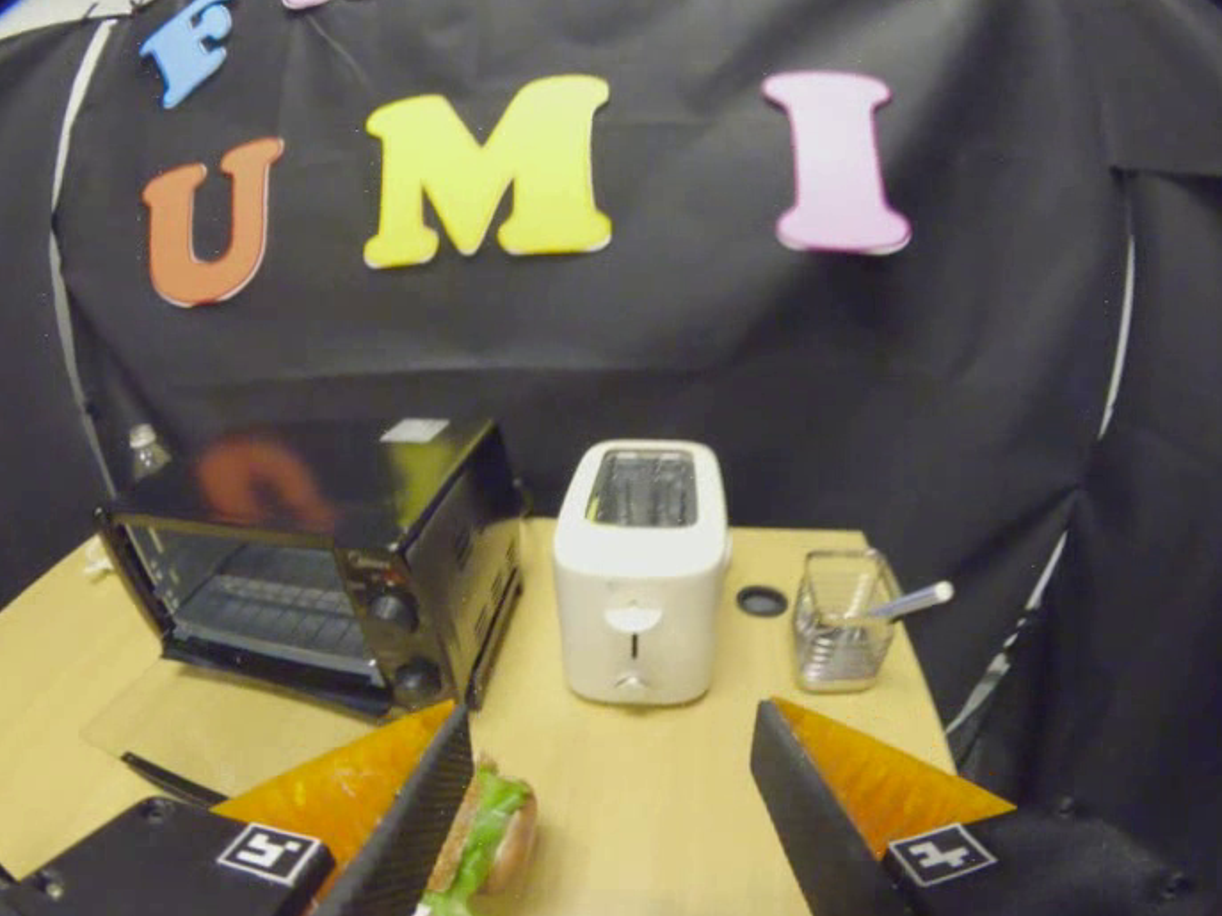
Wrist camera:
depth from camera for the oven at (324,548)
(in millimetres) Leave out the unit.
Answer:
335
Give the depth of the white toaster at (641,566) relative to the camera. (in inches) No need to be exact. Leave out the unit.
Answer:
15
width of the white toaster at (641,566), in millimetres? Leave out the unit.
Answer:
116
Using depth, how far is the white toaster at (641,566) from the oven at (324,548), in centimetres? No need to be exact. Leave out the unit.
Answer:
21
